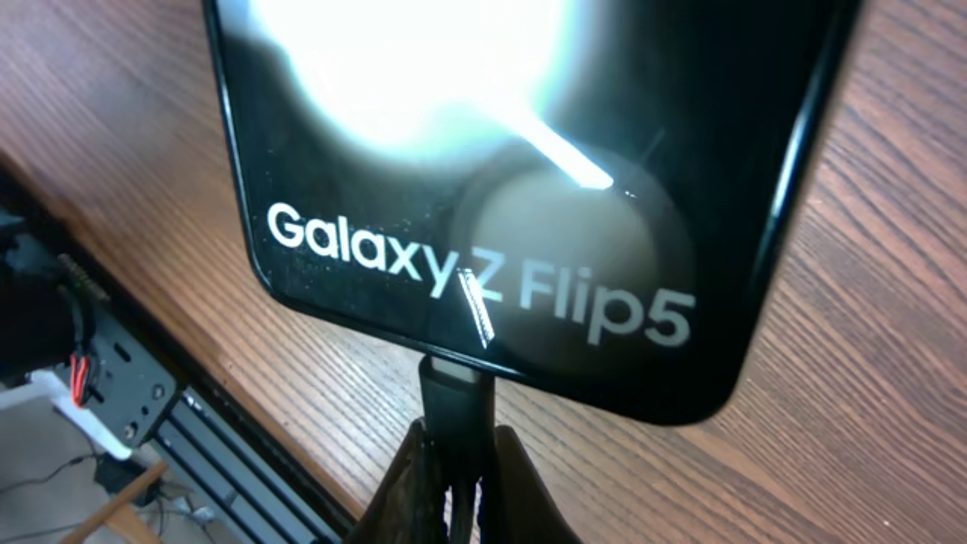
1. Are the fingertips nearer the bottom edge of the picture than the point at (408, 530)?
No.
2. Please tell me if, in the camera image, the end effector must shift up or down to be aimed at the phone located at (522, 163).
From the wrist cam's viewpoint, getting the tool on the phone means going up.
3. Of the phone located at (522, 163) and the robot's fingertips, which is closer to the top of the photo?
The phone located at (522, 163) is nearer the top of the photo than the robot's fingertips.
